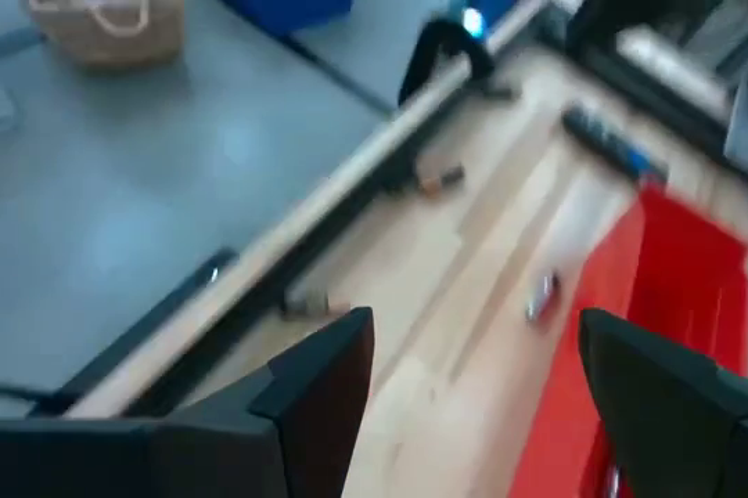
The side offset from the fingertips to the red tray at pixel column 662, row 274 works out to 188 mm right.
The axial distance from the jaws to the red tray at pixel column 662, row 274 is 277 mm.
